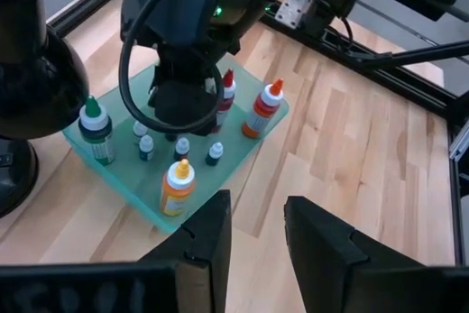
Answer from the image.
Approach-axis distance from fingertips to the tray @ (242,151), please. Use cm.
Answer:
33.1
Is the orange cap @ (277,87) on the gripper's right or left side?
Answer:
right
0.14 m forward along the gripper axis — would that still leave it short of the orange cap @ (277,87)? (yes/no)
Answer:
Yes
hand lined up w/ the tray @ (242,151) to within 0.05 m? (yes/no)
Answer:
No
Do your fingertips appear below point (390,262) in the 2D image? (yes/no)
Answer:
No
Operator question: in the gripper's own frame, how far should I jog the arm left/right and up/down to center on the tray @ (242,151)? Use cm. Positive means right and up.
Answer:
[-0.1, -9.6]
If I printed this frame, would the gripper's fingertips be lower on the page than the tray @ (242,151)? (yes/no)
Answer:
Yes
